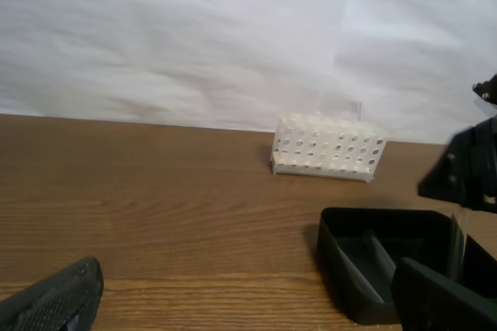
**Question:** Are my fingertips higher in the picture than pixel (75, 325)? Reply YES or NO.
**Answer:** YES.

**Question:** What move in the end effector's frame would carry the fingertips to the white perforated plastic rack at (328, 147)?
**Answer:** 111 millimetres right, 117 millimetres down, 388 millimetres forward.

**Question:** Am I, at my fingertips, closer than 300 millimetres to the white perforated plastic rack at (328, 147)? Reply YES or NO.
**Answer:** NO.

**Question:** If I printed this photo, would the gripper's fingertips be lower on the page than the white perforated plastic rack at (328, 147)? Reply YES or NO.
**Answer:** YES.

